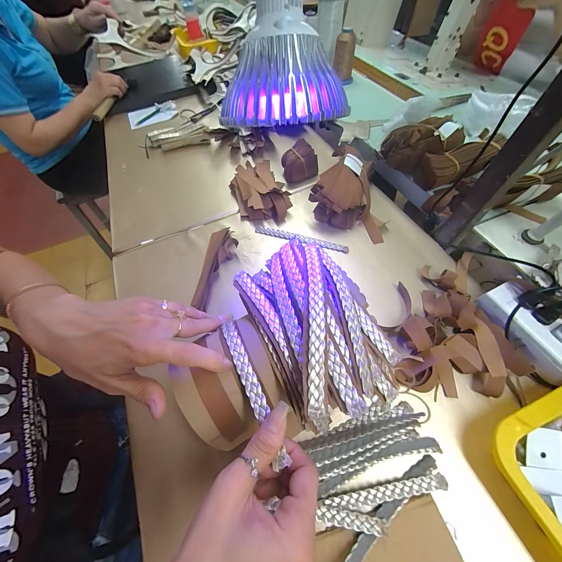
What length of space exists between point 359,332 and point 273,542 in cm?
14.6

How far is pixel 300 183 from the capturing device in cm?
50.6

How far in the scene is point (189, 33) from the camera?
876 mm

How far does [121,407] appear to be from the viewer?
350mm

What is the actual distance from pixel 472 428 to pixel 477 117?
554 mm

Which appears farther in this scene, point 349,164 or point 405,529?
point 349,164

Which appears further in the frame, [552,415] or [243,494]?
[552,415]

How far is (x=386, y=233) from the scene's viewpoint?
1.363 feet

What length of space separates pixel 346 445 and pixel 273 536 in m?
0.144

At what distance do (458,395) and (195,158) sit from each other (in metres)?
0.682

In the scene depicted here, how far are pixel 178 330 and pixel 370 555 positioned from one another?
0.279 m

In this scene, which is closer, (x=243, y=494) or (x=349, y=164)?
(x=243, y=494)

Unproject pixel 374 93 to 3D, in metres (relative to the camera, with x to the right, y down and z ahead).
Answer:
(0.252, -0.508, 0.638)

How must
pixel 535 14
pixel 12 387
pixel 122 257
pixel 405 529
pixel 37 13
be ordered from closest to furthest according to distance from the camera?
pixel 12 387 → pixel 405 529 → pixel 122 257 → pixel 535 14 → pixel 37 13

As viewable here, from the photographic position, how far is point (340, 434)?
26.3 centimetres

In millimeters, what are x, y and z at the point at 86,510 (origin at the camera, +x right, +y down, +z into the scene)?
(-229, 271, 278)

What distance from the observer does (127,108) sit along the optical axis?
692mm

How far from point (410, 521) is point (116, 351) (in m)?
0.319

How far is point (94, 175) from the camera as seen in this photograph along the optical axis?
2.904 feet

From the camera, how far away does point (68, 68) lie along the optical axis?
1.072m

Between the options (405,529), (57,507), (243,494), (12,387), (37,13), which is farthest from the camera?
(37,13)

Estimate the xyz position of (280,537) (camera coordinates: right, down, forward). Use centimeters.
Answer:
(-0.1, 14.6, 13.4)

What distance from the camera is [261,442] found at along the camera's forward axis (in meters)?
0.170
